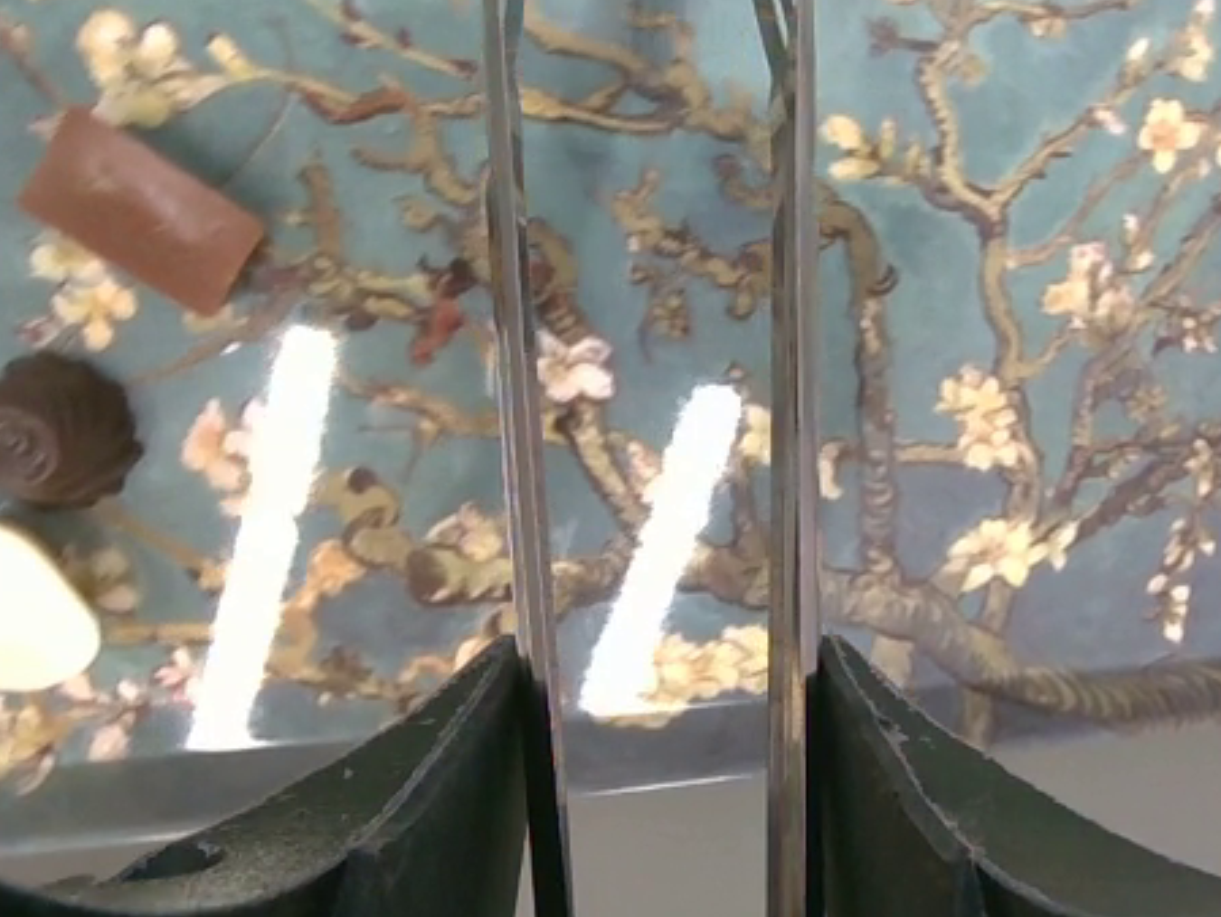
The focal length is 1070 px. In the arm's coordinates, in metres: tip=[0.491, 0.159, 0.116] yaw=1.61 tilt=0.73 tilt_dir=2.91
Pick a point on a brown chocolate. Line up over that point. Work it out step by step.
Brown chocolate: at (104, 191)
Going straight down, the gripper lands at: (583, 538)
Offset right in the image ≈ -0.085 m
Offset up in the image ≈ 0.068 m
Image right, in the arm's axes = (cos(yaw), sin(yaw)) = (cos(1.61), sin(1.61)) = (-0.039, 0.999)
Image up, in the arm's axes = (-sin(yaw), cos(yaw)) = (-0.999, -0.039)
Move = offset right × image right + offset up × image up = -0.085 × (-0.039, 0.999) + 0.068 × (-0.999, -0.039) = (-0.065, -0.088) m
Goal = tip + move = (0.491, 0.159) + (-0.065, -0.088) = (0.426, 0.071) m
Length of the move = √((-0.065)² + (-0.088)²) = 0.109 m
Lined up to begin with (within 0.02 m)? 0.109 ≥ 0.02, so no
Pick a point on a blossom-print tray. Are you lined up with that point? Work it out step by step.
Blossom-print tray: at (1195, 131)
Going straight down, the gripper lands at: (583, 538)
Offset right in the image ≈ 0.142 m
Offset up in the image ≈ 0.092 m
Image right, in the arm's axes = (cos(yaw), sin(yaw)) = (cos(1.61), sin(1.61)) = (-0.039, 0.999)
Image up, in the arm's axes = (-sin(yaw), cos(yaw)) = (-0.999, -0.039)
Move = offset right × image right + offset up × image up = 0.142 × (-0.039, 0.999) + 0.092 × (-0.999, -0.039) = (-0.097, 0.138) m
Goal = tip + move = (0.491, 0.159) + (-0.097, 0.138) = (0.394, 0.297) m
Length of the move = √((-0.097)² + 0.138²) = 0.169 m
Lined up (within 0.02 m)? 0.169 ≥ 0.02, so no
